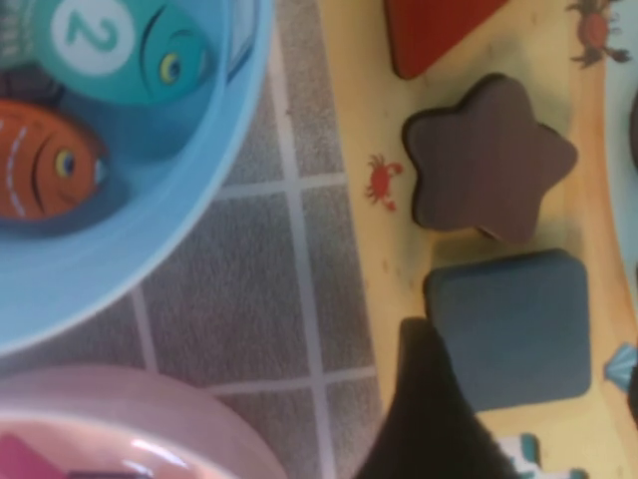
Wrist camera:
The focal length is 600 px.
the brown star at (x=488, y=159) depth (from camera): 13.1 centimetres
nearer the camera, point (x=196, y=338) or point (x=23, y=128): point (x=23, y=128)
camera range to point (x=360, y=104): 13.3 centimetres
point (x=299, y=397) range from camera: 15.1 centimetres
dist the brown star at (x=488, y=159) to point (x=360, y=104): 3.0 centimetres
